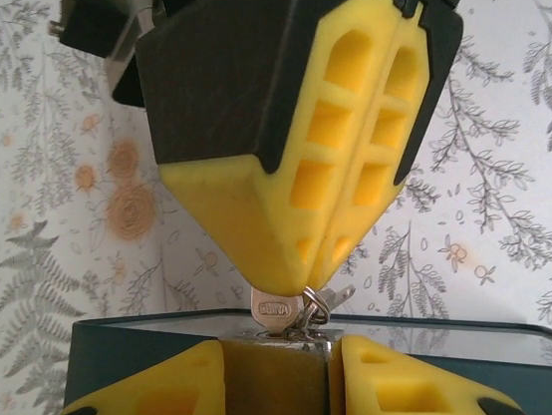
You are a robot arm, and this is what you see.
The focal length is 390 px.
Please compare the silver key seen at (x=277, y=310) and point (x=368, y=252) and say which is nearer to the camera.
the silver key seen at (x=277, y=310)
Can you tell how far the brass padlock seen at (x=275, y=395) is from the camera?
8.0 cm
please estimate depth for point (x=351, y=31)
6.6 cm
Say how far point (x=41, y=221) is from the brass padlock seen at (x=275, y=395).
30.9 cm
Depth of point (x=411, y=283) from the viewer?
20.8 cm
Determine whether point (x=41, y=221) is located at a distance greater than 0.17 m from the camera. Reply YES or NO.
YES
